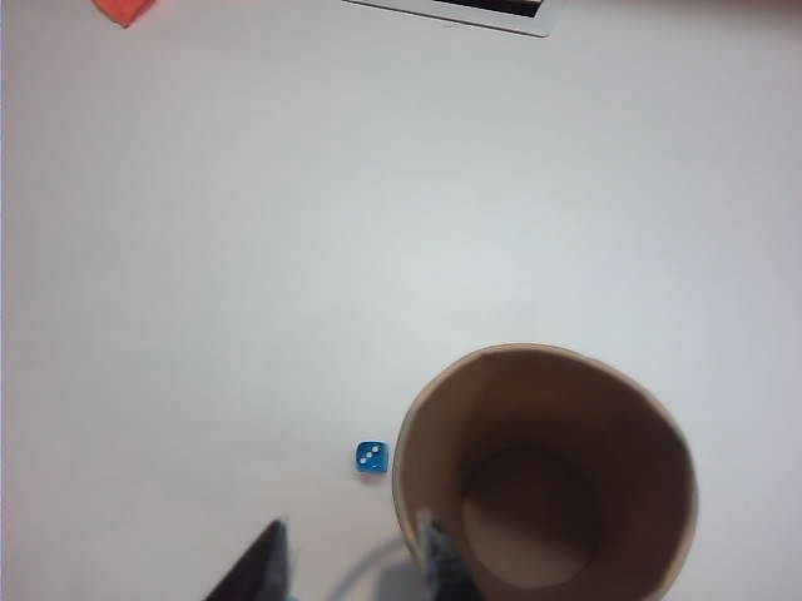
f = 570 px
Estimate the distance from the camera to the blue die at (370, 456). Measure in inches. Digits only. 9.4
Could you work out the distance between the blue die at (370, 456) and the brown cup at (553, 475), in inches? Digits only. 2.9
